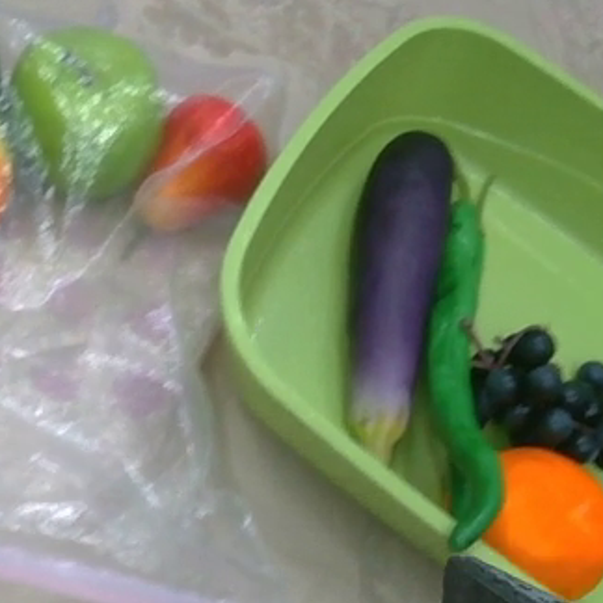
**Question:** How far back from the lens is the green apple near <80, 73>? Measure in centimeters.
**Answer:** 38.0 centimeters

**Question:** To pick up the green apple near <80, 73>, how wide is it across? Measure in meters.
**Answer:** 0.065 meters

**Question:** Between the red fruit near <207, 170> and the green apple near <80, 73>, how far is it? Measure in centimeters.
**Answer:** 7.6 centimeters

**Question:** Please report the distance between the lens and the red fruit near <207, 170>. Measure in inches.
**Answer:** 16.0 inches

